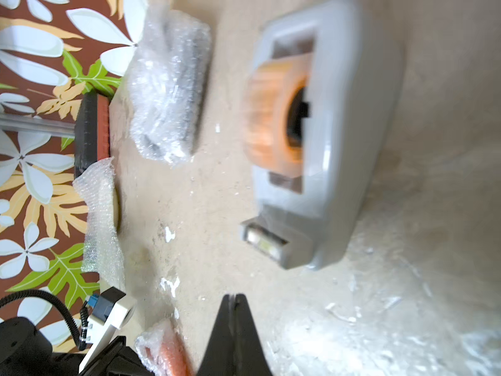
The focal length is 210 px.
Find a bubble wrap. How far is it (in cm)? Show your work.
Pixel: (93, 184)
Edge pixels: (91, 164), (104, 279)
Size in pixels = sqrt((104 - 91)**2 + (279 - 164)**2) = 116 px
Physical size ~ 32.2 cm
Depth = focal length * physical size / size in pixels = 210 * 32.2 / 116 = 58.3 cm
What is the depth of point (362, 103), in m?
0.087
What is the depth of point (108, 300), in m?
0.289
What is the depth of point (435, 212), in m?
0.094
